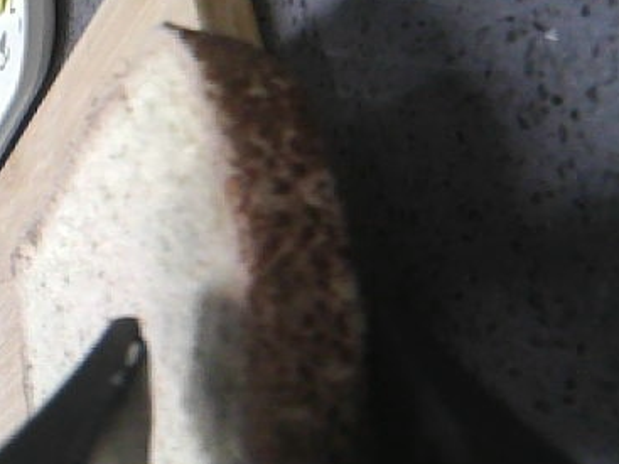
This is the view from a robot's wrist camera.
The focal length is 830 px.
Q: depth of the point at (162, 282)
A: Its depth is about 0.123 meters.
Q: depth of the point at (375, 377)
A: Its depth is about 0.099 meters.
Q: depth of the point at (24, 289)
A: Its depth is about 0.197 meters.
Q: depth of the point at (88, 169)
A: Its depth is about 0.155 meters.
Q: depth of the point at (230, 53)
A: Its depth is about 0.118 meters.
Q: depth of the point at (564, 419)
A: Its depth is about 0.128 meters.
